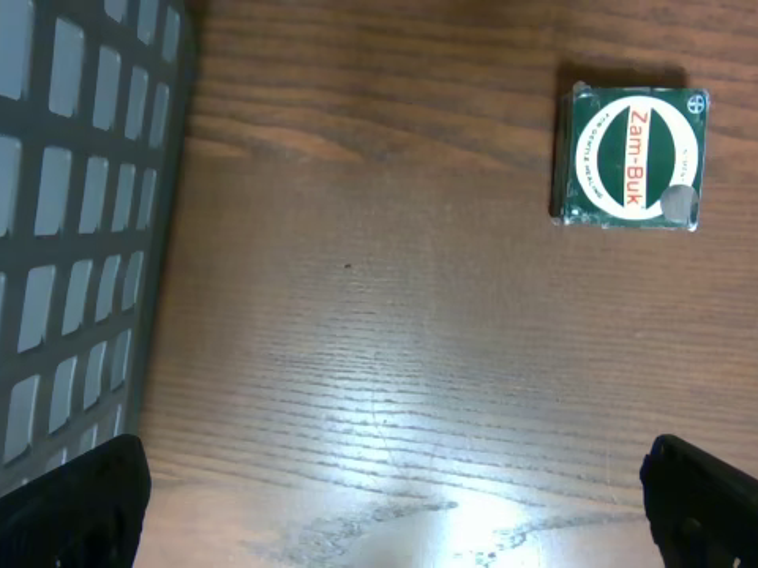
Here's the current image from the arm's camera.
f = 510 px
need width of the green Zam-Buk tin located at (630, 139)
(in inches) Probably around 2.5 inches.
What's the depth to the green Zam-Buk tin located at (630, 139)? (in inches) About 9.2 inches from the camera.
